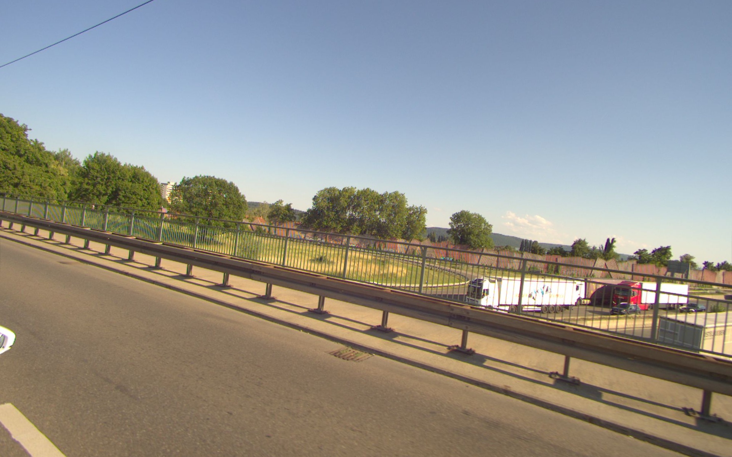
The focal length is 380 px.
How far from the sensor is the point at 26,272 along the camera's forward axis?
7662mm

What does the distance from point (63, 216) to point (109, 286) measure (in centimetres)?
1737

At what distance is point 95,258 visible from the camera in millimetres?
10411

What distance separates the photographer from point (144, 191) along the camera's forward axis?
7758 centimetres

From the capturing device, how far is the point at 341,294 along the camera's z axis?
6228 millimetres

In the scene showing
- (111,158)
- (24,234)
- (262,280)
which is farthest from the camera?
(111,158)

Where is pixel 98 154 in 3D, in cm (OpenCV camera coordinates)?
(-5152, -1563, 7194)

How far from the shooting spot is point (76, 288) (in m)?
6.88

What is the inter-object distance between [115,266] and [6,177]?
4405 cm

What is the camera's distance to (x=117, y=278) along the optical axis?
27.5 feet

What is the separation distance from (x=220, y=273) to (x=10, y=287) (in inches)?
129

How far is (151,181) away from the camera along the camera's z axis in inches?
3105

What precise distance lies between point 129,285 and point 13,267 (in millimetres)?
2617

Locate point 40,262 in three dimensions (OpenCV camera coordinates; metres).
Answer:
(-7.96, 0.56, 9.17)

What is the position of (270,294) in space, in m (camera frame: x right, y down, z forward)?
(-1.96, 1.07, 7.56)

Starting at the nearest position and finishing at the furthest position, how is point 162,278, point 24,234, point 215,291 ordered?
point 215,291, point 162,278, point 24,234

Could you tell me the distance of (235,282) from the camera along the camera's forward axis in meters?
9.07

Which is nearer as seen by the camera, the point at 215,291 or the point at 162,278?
the point at 215,291

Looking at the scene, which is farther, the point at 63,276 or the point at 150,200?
the point at 150,200

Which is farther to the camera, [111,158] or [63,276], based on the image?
[111,158]

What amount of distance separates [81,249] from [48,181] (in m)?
44.8

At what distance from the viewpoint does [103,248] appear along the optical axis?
12576 millimetres

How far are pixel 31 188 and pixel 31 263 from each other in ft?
143
